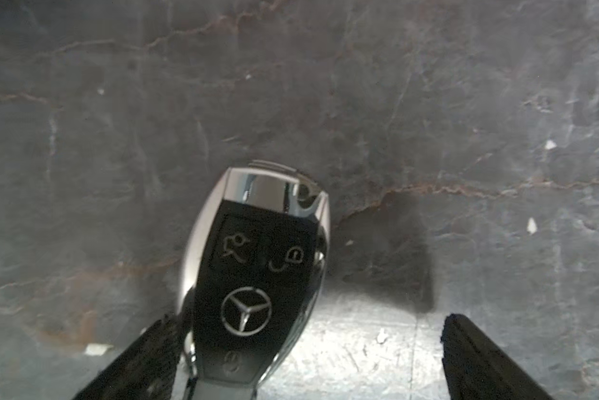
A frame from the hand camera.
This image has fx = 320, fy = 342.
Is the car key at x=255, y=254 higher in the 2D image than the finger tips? Yes.
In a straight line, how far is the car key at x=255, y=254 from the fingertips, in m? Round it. Estimated at 0.04 m.
